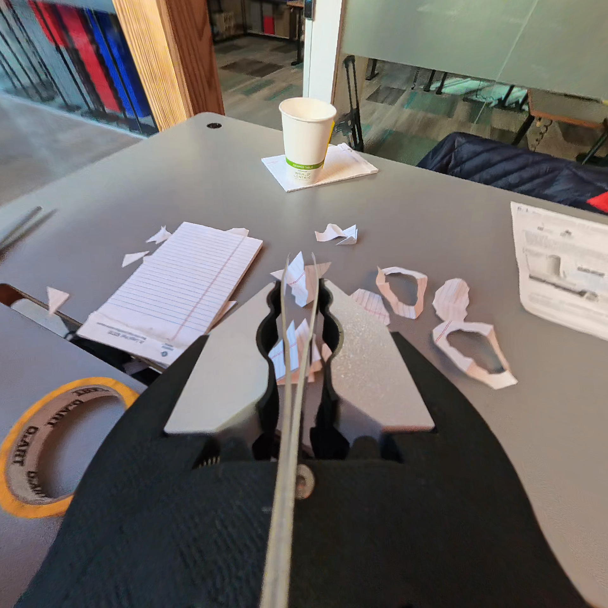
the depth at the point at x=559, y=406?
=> around 25.5cm
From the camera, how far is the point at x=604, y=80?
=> around 126.8cm
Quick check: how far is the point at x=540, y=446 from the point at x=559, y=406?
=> around 5.4cm
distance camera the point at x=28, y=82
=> around 320.0cm
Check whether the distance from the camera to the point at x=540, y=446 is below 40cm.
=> yes
